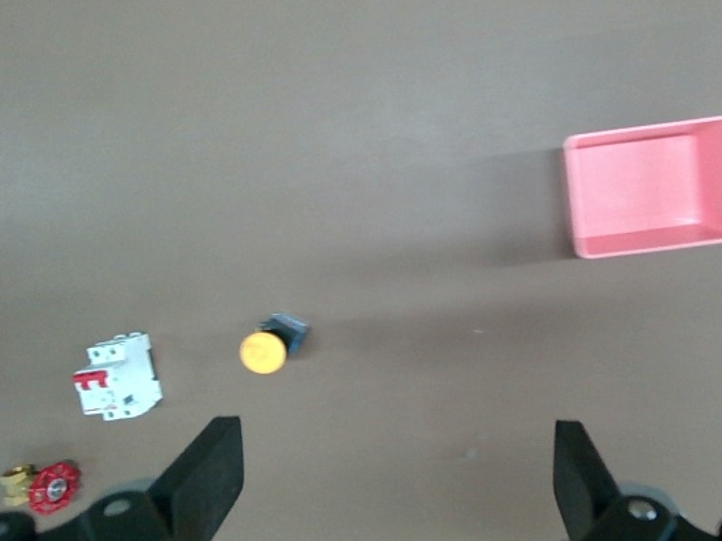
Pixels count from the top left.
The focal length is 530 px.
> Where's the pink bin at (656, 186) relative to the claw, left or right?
Right.
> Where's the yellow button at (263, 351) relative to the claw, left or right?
Left.
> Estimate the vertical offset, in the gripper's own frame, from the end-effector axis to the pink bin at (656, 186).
70mm up.
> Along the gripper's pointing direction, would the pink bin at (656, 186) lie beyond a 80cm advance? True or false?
False.
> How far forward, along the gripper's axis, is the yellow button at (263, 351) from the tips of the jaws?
303mm.
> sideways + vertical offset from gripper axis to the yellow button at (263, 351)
143mm left, 75mm down.
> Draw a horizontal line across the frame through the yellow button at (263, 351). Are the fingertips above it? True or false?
False.
